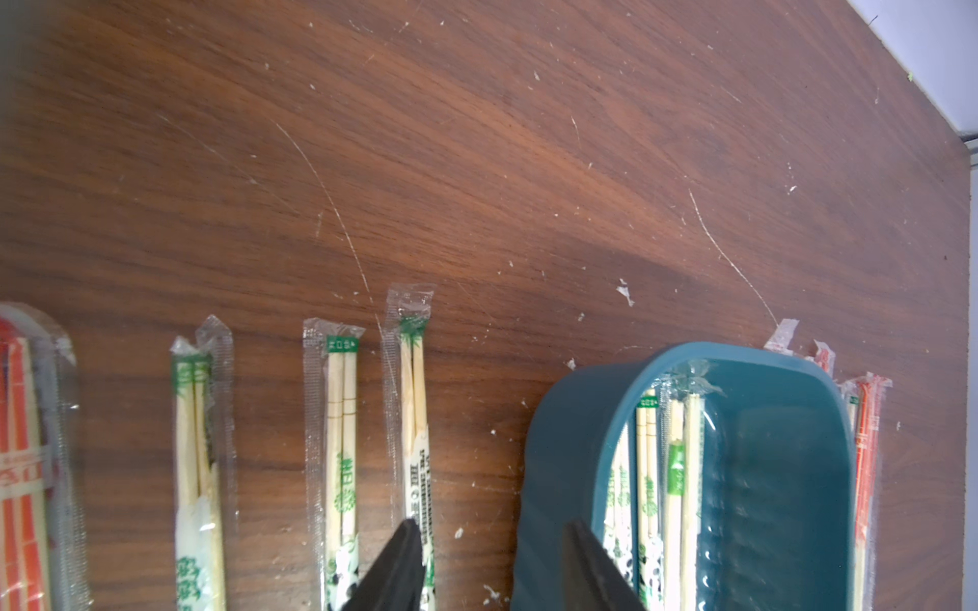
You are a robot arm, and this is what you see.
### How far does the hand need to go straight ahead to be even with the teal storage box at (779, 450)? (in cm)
8.6 centimeters

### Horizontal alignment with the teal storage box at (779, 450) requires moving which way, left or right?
Right

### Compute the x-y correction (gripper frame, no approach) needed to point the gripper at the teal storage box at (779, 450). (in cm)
Right 16.9 centimeters, then down 6.1 centimeters

